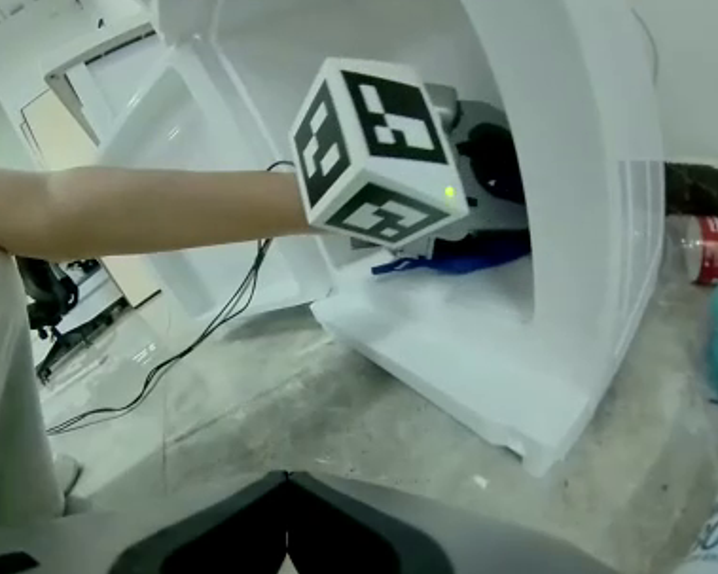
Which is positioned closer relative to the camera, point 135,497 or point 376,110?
point 376,110

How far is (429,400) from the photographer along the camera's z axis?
9.22 inches

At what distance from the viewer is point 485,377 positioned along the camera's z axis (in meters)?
0.181

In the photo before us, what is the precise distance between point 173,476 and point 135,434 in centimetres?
16.9

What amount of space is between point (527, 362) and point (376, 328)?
144mm

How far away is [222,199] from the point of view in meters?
0.206

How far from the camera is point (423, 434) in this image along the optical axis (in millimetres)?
207

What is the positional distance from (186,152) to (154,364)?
497 mm

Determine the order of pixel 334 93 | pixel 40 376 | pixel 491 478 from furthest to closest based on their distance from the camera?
pixel 40 376, pixel 491 478, pixel 334 93

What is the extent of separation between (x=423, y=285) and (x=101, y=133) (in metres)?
0.781

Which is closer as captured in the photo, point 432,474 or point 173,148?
point 432,474

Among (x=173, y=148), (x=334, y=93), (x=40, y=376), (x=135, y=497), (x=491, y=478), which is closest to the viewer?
(x=334, y=93)

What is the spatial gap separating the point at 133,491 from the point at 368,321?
0.346 metres

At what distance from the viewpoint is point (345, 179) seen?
13.2cm

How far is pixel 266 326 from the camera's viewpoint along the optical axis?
1.582 feet

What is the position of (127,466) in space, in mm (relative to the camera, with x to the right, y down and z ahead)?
(-304, 240, 254)

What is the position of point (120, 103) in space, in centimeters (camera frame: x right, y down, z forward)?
(-54.0, -49.0, 50.3)

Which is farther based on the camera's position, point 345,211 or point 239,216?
point 239,216

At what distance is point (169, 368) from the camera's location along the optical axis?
0.489m

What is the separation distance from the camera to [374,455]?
7.95 inches

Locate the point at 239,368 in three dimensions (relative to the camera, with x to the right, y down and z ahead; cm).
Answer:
(-17.7, 12.1, 39.0)

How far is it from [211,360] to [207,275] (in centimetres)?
15.5

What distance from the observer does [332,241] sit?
32.9cm
